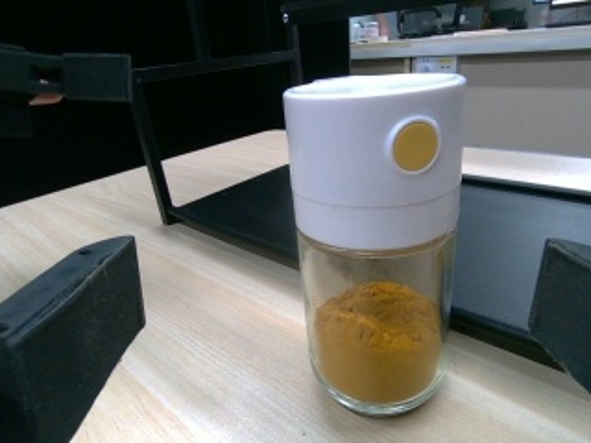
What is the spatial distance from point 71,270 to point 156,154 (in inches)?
12.37

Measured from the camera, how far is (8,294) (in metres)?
0.298

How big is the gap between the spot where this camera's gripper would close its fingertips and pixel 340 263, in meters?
0.038

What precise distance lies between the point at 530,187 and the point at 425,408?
285 millimetres

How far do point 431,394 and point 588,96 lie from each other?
1577 millimetres

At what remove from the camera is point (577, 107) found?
4.520ft

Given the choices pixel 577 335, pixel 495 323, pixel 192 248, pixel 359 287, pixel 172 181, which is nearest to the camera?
pixel 577 335

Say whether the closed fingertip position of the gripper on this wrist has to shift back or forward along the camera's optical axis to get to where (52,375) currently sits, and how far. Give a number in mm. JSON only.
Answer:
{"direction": "back", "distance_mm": 47}

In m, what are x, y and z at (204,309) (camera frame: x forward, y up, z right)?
(0.257, -0.056, -0.059)

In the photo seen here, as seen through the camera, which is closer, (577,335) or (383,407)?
(577,335)

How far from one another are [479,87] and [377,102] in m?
1.686

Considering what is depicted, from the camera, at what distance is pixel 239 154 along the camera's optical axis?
62.1cm

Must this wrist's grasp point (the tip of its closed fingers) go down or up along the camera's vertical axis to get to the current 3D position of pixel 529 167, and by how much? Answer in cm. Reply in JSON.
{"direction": "up", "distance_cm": 6.8}

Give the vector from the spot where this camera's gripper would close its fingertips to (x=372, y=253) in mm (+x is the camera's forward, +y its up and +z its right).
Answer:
(31, -5, 18)

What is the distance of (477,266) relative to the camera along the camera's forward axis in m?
0.271

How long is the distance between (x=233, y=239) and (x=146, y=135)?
125mm

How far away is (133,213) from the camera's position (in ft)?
1.411

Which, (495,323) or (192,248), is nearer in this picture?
(495,323)

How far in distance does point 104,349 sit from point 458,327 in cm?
19.2

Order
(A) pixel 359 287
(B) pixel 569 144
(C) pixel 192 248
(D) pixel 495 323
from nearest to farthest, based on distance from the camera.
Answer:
(A) pixel 359 287 → (D) pixel 495 323 → (C) pixel 192 248 → (B) pixel 569 144

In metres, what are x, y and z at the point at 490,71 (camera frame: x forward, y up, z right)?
(1.523, 0.575, 0.744)

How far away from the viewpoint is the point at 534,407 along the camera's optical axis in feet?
0.550

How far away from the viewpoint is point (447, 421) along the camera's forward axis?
0.166 metres

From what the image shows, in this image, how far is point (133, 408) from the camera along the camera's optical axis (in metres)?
0.189

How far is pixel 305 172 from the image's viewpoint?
142 mm

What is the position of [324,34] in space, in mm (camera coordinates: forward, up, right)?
(1018, 477, 73)

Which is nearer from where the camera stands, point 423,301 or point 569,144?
point 423,301
